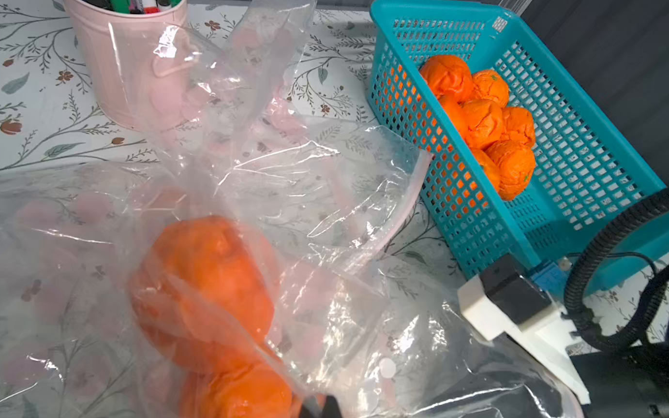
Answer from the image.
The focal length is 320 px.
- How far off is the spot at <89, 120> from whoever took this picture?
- 0.310 meters
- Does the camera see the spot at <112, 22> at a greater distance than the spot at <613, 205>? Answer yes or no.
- No
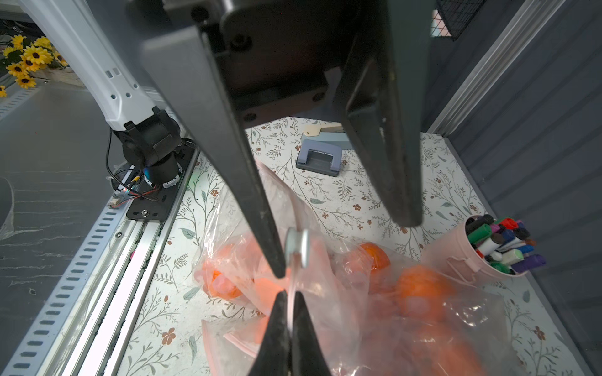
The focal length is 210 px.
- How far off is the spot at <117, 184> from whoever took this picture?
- 0.428 meters
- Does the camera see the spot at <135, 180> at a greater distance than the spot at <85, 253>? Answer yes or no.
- Yes
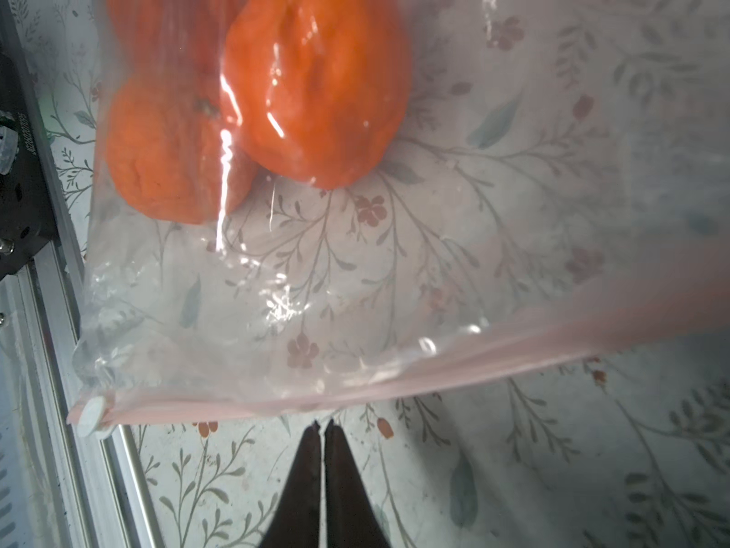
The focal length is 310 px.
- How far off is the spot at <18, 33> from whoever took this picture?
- 0.243 meters
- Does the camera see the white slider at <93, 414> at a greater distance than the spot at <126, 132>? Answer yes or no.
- Yes
